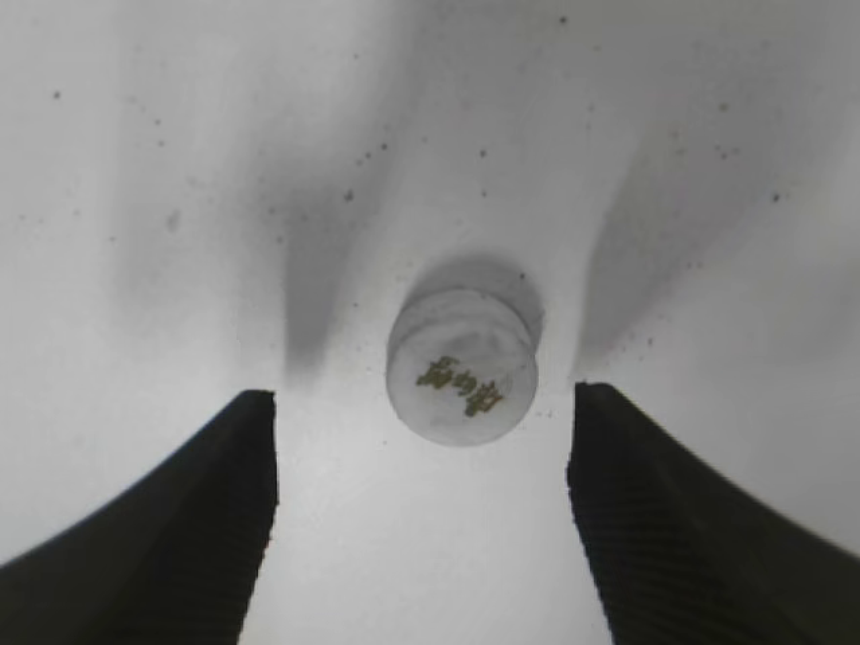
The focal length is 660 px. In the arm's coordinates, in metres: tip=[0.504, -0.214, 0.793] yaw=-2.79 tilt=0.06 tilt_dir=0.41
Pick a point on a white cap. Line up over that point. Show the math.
White cap: at (464, 364)
Going straight down, the gripper lands at: (428, 411)
Offset right in the picture: about 0.006 m
Offset up in the picture: about 0.011 m
Picture right, in the arm's axes = (cos(yaw), sin(yaw)) = (cos(-2.79), sin(-2.79)) = (-0.939, -0.344)
Picture up, in the arm's axes = (-sin(yaw), cos(yaw)) = (0.344, -0.939)
Move = offset right * picture right + offset up * picture up = 0.006 * (-0.939, -0.344) + 0.011 * (0.344, -0.939) = (-0.002, -0.012) m
New position = tip + move = (0.504, -0.214) + (-0.002, -0.012) = (0.502, -0.226) m
Length of the move = sqrt((-0.002)^2 + (-0.012)^2) = 0.012 m
Lined up to begin with (within 0.02 m)? 0.012 < 0.02, so yes
